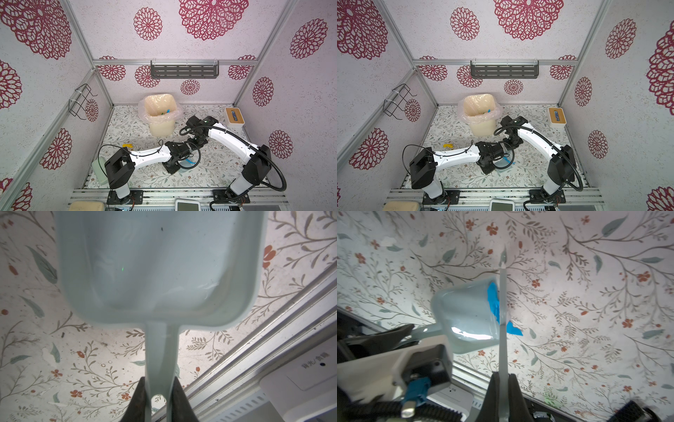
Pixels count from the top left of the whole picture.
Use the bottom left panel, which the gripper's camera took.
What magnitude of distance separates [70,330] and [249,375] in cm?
24.6

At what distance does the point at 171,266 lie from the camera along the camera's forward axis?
0.10 metres

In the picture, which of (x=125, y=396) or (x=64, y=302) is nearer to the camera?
(x=64, y=302)

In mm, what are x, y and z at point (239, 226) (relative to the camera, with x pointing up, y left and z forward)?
(63, -61, 89)

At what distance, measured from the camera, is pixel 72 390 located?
18.2 centimetres

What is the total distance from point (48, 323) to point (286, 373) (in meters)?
0.29

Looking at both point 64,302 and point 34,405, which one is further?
point 34,405

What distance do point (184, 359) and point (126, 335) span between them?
3.20 inches

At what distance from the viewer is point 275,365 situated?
16.0 cm

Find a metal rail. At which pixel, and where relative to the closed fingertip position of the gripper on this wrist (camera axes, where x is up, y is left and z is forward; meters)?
(273,338), offset (0.025, -0.141, 0.050)

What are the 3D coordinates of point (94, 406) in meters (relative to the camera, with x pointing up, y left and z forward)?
(-0.145, 0.108, 0.202)

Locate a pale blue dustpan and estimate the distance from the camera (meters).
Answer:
(160, 265), 0.095 meters

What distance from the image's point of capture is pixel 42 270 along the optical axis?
108 mm

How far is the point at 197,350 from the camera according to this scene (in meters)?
0.15

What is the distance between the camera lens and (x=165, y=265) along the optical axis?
0.10 metres

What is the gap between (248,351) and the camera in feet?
0.50

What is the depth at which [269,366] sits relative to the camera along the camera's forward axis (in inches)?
6.45

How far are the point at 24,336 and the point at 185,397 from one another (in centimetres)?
18.8

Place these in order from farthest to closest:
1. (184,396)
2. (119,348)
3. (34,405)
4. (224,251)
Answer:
(34,405), (119,348), (224,251), (184,396)
